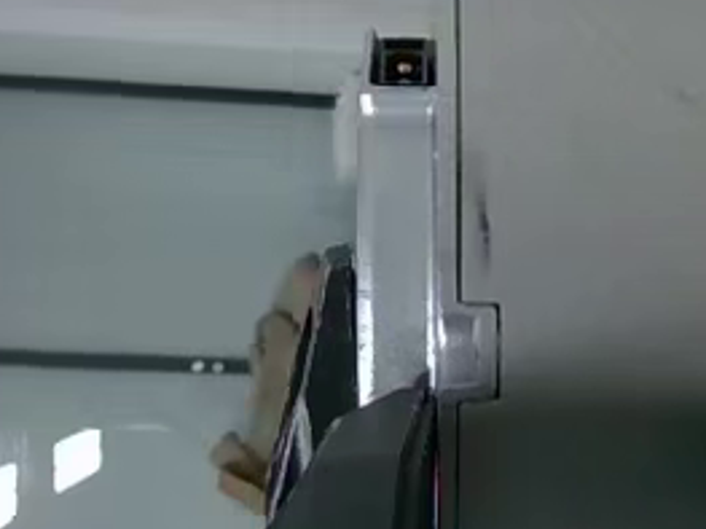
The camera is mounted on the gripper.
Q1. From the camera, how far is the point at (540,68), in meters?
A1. 0.090m or so.

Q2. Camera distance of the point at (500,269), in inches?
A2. About 3.3in.

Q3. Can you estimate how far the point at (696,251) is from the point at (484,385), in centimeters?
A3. Estimated: 2.0cm.

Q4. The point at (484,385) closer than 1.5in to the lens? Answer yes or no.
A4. no

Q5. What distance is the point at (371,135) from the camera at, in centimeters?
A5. It's roughly 10.8cm from the lens.

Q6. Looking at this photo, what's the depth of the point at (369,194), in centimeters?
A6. About 10.8cm from the camera.

